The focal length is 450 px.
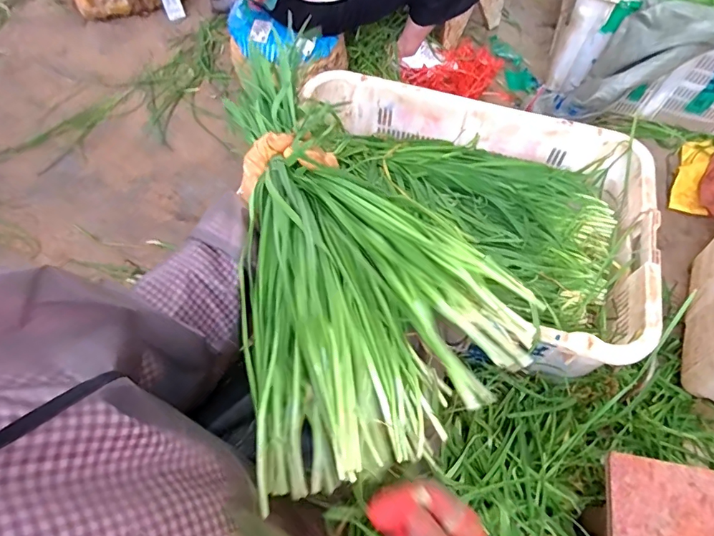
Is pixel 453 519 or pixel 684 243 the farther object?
pixel 684 243

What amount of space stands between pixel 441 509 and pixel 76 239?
118.6 cm

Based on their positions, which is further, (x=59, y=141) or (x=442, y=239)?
(x=59, y=141)

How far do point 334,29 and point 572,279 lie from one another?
0.857m

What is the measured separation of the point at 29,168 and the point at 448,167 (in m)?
1.175

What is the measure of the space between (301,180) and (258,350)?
16.8cm

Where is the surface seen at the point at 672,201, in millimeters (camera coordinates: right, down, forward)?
(870, -183, 1175)

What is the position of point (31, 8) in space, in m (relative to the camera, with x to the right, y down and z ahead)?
(-1.085, -0.870, 1.581)

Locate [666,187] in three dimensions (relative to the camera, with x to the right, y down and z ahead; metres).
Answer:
(0.869, -0.226, 1.198)

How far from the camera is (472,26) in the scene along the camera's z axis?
148.5cm

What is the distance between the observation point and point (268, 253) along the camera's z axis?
0.412 meters

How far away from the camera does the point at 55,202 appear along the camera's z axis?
1.261 meters

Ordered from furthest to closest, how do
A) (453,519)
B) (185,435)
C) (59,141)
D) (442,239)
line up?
1. (59,141)
2. (442,239)
3. (453,519)
4. (185,435)

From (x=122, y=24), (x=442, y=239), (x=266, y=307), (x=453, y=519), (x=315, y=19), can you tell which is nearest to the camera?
(x=453, y=519)

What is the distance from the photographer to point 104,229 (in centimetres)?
123.4

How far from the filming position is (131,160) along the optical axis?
51.52 inches

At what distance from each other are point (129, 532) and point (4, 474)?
0.062 metres

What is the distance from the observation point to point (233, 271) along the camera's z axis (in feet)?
1.473

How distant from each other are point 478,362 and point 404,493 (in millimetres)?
475

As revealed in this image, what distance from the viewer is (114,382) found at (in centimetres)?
25.1

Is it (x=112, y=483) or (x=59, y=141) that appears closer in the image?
(x=112, y=483)

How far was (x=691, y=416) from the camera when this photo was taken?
891mm

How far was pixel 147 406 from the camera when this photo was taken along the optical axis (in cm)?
26.8
